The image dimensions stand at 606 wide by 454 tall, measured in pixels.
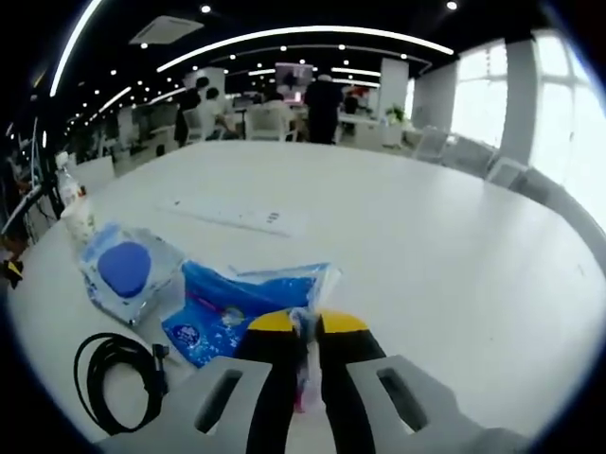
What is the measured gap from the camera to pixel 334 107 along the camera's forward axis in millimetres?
2090

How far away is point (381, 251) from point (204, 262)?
21.0cm

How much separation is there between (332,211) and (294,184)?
0.123m

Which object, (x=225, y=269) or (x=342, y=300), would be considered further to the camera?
(x=225, y=269)

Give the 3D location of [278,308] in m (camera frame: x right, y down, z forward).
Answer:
(-0.018, 0.053, 0.115)

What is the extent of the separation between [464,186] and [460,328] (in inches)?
21.48

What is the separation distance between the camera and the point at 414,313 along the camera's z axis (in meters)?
0.157

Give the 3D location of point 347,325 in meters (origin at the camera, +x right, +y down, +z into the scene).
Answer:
(0.019, 0.049, 0.085)

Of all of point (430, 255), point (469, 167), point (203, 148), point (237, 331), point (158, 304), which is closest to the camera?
point (237, 331)

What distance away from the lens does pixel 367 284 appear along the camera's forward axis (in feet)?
0.626

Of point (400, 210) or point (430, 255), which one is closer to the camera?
point (430, 255)

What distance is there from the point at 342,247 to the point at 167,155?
0.883m

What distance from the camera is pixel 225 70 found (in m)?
3.864

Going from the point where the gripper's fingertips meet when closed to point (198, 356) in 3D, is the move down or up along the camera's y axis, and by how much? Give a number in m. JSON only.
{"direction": "down", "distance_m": 0.035}

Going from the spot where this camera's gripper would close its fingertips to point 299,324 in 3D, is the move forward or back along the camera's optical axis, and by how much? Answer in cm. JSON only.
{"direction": "back", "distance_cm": 3.8}

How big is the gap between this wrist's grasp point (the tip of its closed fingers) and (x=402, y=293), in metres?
0.101

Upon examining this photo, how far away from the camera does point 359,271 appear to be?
206 mm

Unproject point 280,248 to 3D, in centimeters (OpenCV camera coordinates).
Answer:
(-3.1, 3.0, 23.5)

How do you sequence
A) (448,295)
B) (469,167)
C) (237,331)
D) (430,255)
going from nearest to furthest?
(237,331) < (448,295) < (430,255) < (469,167)

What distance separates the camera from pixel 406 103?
415.4cm

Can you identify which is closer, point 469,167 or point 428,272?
point 428,272

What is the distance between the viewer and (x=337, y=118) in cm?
221.3

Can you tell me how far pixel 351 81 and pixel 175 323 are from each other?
5.761 m

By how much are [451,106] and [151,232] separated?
15.156 feet

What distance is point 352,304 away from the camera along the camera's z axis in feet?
0.560

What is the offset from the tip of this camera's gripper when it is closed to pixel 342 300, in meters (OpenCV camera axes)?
(0.021, 0.016, 0.047)

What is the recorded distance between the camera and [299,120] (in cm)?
231.7
